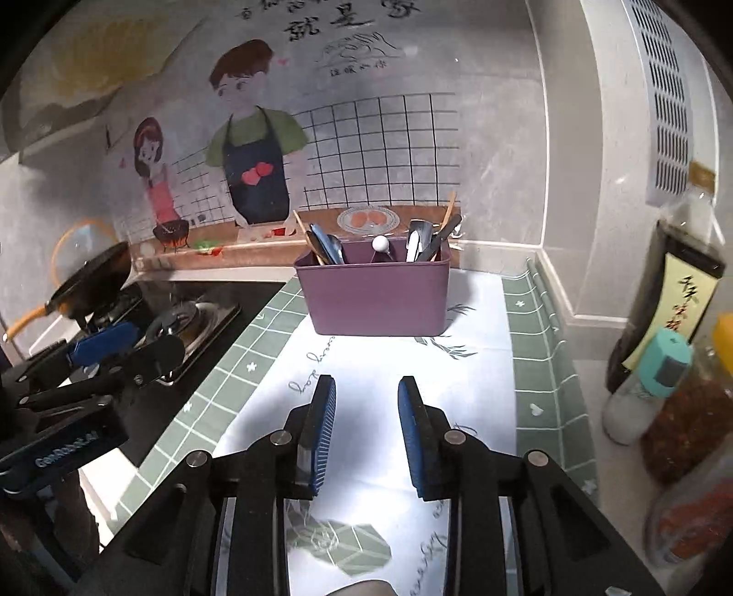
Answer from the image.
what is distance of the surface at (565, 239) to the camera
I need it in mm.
302 mm.
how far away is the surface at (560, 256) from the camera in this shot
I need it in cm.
32.6 cm.
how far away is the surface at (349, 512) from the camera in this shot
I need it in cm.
19.4 cm.
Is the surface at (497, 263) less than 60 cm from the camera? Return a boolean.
True
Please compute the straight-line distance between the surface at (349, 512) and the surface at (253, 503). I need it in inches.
7.4 in.
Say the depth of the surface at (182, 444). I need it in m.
0.253 m.
